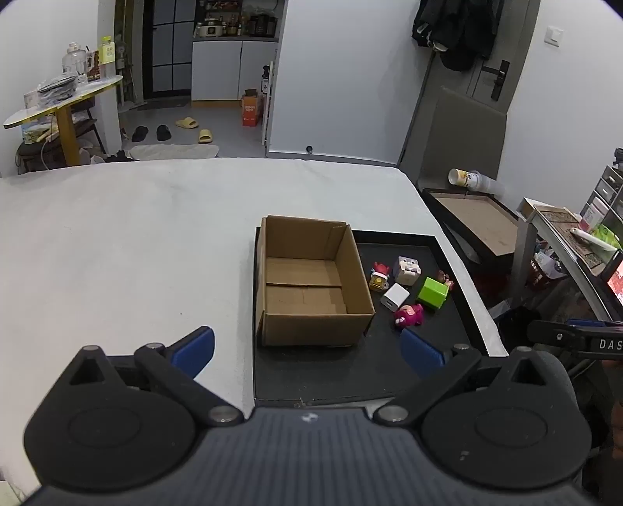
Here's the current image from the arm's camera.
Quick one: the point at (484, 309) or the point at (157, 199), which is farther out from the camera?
The point at (157, 199)
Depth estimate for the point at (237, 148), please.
182.2 centimeters
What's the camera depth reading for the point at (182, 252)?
52.9 centimeters
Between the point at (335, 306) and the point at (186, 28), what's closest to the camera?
The point at (335, 306)
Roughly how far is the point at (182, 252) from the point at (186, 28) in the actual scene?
306.0 centimeters
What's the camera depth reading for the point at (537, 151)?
77.5 centimeters
